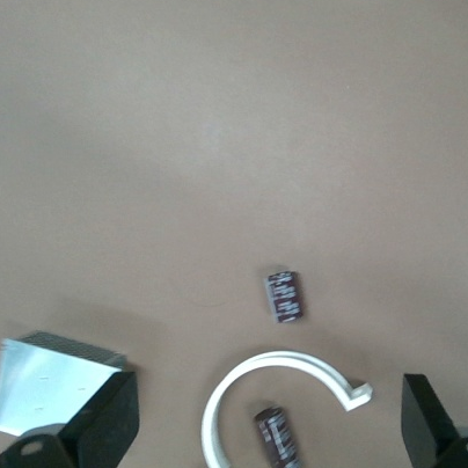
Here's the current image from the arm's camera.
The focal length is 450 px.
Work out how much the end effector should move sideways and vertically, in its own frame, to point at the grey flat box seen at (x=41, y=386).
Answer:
255mm left, 126mm down
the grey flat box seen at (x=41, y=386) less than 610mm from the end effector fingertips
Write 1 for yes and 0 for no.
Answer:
1
